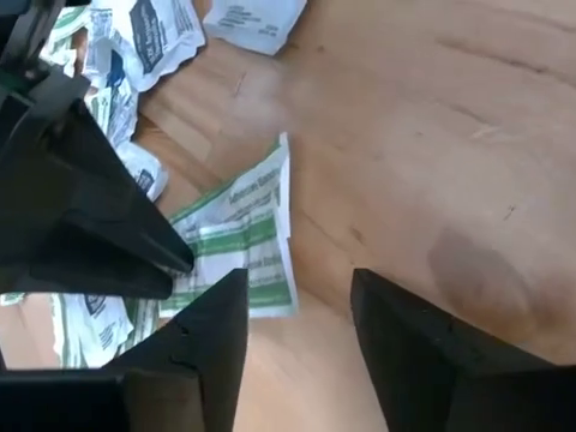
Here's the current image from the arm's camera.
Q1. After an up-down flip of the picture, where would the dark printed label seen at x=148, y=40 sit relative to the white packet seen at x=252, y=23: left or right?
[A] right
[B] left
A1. B

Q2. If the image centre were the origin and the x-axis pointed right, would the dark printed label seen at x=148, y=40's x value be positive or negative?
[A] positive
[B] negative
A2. B

